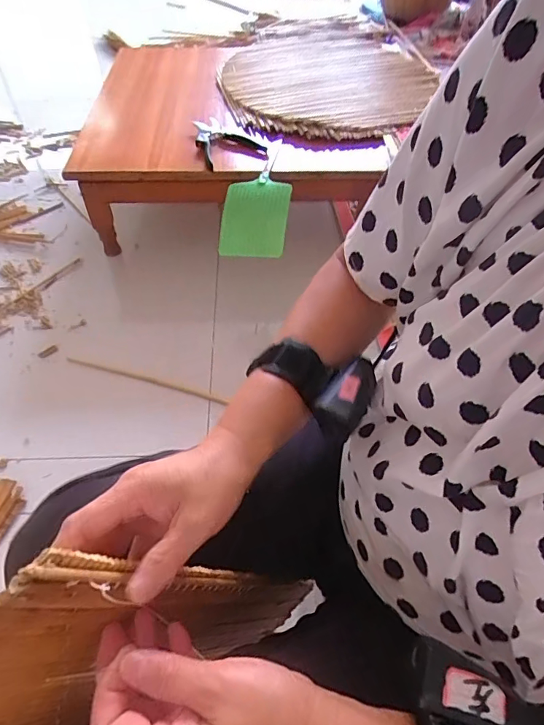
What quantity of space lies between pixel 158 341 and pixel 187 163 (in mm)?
489

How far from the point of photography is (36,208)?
1230 mm

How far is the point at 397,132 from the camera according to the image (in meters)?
1.055

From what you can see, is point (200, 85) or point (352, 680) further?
point (200, 85)

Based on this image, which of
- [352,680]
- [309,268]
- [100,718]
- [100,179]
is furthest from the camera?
[309,268]

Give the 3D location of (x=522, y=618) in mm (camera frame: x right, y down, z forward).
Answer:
(141, 144, 261)

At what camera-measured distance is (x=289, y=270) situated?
49.46 inches

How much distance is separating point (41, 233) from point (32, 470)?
65.3 centimetres

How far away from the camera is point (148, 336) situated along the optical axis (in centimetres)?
126.3

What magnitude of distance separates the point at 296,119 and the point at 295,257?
1.056 feet

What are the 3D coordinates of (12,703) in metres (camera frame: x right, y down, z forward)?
(-0.151, 0.199, 0.270)

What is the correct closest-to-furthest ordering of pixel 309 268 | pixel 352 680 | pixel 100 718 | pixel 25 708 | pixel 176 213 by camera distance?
pixel 100 718 → pixel 25 708 → pixel 352 680 → pixel 176 213 → pixel 309 268

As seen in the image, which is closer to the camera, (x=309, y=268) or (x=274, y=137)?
(x=274, y=137)

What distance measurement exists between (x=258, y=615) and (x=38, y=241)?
105.3cm

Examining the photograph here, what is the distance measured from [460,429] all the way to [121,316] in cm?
107.1

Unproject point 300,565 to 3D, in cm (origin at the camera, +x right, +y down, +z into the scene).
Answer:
(2.9, 20.5, 46.8)

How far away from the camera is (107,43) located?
69.48 inches

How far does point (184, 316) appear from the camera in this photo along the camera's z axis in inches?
51.03

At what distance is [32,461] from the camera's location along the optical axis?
824mm

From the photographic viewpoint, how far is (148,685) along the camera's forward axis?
24.7cm

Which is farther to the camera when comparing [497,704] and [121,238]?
[121,238]

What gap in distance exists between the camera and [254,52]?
1200 mm

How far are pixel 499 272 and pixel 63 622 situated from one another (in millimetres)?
308
